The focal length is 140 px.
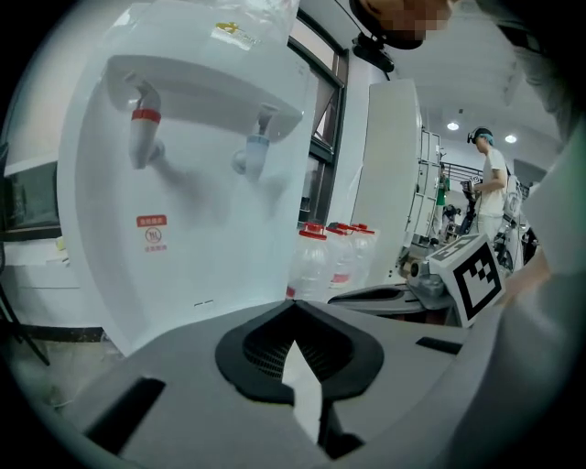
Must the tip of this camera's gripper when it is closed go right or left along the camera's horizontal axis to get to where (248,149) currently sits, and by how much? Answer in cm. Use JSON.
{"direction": "left", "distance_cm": 5.4}

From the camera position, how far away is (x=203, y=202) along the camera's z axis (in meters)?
0.152

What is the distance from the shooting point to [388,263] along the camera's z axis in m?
0.906

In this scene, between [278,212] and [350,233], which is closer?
[278,212]

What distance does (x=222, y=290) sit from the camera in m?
0.198

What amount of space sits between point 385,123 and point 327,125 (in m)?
0.575

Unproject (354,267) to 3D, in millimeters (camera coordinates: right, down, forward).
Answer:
(399, 222, 828)

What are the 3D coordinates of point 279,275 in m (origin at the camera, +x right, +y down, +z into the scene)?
(-0.023, 0.075, 0.240)

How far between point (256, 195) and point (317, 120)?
1.438m

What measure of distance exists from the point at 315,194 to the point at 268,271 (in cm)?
125.6

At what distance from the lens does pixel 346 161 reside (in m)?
1.124

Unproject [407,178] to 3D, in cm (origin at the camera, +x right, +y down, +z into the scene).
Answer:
(81.5, -39.1, 77.1)

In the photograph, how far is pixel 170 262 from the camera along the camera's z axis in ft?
0.454

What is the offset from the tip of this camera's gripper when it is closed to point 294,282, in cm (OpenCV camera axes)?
(0.0, 15.4, 45.1)

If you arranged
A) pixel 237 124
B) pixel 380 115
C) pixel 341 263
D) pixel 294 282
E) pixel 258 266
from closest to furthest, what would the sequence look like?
1. pixel 237 124
2. pixel 258 266
3. pixel 294 282
4. pixel 341 263
5. pixel 380 115

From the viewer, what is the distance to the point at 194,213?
0.484 ft

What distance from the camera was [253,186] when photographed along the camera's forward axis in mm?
189

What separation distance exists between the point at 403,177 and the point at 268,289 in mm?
1122

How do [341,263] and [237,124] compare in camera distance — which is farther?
[341,263]

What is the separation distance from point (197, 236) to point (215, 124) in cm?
14.2

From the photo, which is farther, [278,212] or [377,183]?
[377,183]

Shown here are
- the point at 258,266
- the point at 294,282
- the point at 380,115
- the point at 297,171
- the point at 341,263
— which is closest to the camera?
the point at 297,171

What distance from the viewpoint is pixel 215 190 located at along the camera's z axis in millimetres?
157

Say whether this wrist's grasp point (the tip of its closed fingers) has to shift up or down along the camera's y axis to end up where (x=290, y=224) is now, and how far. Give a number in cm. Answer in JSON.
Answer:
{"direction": "up", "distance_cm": 6.7}

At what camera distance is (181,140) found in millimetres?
112

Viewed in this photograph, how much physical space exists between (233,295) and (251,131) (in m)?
0.254

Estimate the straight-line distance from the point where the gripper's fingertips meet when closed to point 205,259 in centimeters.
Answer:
14.2
